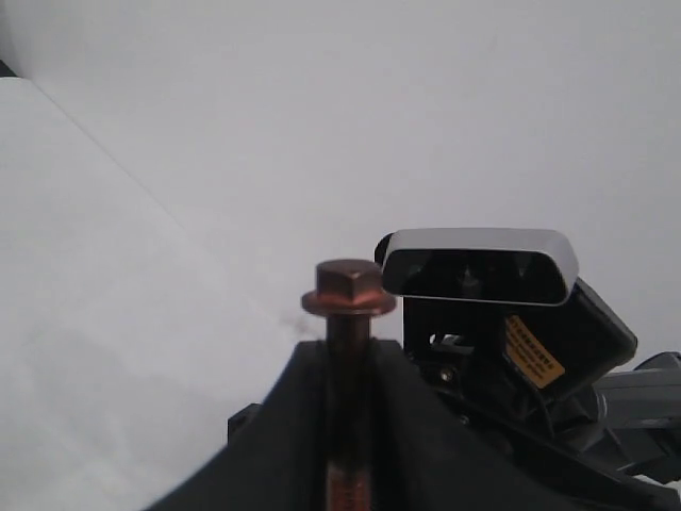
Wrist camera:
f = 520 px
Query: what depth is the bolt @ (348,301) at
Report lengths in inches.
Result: 4.2in.
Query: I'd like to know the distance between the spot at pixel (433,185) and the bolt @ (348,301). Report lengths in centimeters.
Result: 51.5cm.
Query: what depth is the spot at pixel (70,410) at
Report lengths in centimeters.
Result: 42.1cm.
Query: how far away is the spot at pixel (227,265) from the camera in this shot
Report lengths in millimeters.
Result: 701mm.
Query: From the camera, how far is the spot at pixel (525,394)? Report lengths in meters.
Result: 0.200m.
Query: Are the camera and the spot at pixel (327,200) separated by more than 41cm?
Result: Yes.
